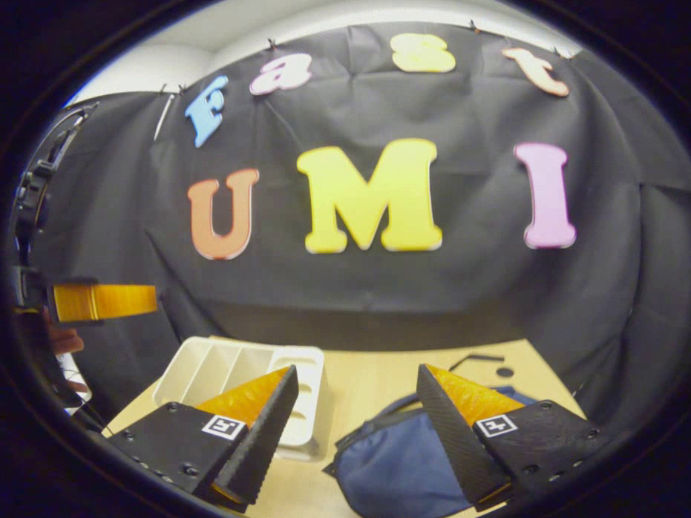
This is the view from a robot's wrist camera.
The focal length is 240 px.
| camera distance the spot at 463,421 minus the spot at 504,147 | -0.413 meters |
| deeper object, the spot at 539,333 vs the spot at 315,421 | The spot at 539,333 |
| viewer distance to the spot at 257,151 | 0.648 meters |
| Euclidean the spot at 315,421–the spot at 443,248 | 0.504 meters |
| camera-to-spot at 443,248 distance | 0.567 meters |
